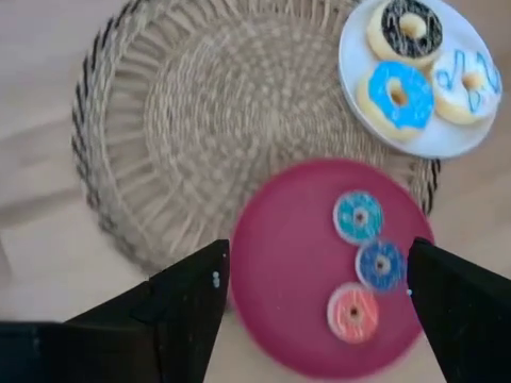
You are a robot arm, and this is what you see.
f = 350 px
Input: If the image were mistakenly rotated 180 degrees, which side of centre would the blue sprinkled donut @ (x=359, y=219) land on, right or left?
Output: left
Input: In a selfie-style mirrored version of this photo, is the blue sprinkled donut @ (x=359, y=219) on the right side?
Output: no
